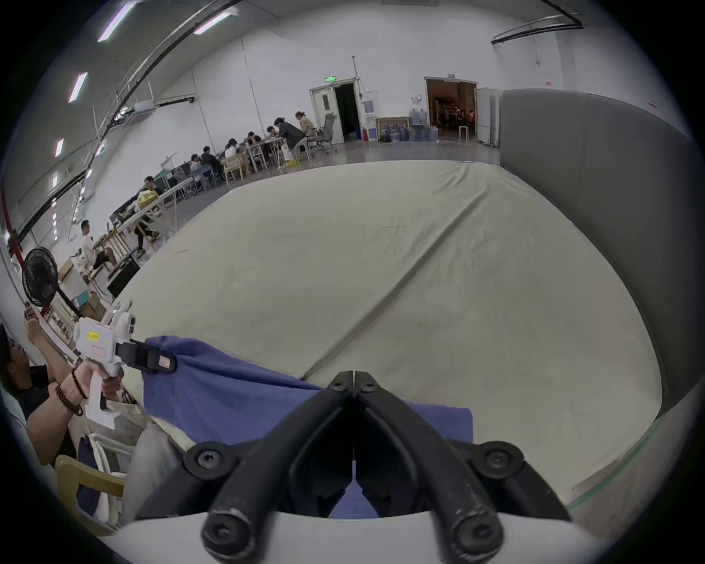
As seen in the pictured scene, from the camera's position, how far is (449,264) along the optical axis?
0.407 m

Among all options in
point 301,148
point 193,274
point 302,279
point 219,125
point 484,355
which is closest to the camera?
point 484,355

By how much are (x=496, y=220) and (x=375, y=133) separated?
6327 millimetres

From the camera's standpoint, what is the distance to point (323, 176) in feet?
3.422

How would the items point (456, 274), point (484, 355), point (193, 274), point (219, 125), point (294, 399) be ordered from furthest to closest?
point (219, 125)
point (193, 274)
point (456, 274)
point (484, 355)
point (294, 399)

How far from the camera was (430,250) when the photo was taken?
447 mm

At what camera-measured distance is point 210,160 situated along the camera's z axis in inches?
159.23

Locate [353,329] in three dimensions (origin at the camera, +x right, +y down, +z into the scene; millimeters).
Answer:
(1, 77, 333)

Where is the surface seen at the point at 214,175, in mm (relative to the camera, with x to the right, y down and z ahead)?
(-3777, -2927, 4414)

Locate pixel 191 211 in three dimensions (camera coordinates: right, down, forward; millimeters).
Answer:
(-3659, -1598, 3631)

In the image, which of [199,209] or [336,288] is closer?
[336,288]

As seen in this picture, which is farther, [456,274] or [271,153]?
[271,153]

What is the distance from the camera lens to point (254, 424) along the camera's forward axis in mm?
168

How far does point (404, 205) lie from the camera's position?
0.629 m

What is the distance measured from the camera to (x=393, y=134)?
15.780 feet

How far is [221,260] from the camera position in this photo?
567mm

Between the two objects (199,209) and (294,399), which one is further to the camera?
(199,209)

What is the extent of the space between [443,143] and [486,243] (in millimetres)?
5797

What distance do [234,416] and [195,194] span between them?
748.7 cm

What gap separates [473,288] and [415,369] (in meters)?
0.199

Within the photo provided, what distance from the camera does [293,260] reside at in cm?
49.7

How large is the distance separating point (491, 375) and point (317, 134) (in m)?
5.821

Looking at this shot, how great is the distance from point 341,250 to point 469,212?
1.346 feet
